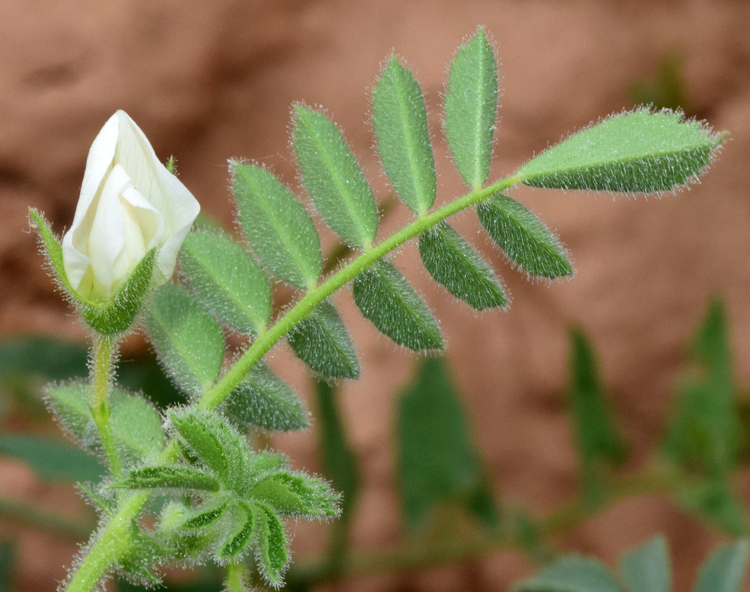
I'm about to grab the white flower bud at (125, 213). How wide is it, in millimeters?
8
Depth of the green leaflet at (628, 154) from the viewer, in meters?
0.081
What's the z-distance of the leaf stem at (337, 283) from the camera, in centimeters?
8.7
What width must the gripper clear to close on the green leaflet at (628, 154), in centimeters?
0.5
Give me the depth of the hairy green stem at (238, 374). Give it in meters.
0.086
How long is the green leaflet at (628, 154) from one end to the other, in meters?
0.014
